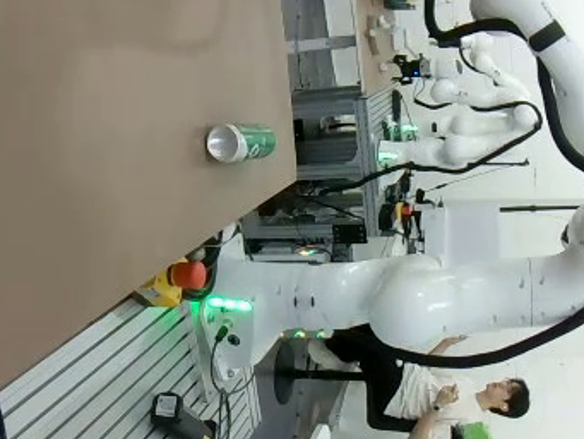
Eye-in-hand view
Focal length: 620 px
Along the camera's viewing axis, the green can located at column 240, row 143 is 0.807 m out.
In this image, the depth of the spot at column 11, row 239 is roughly 0.458 m.
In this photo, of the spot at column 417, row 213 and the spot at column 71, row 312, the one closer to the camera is the spot at column 71, row 312.
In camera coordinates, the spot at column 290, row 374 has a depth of 3.395 m.
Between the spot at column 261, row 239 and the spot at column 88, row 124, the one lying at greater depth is the spot at column 261, row 239.
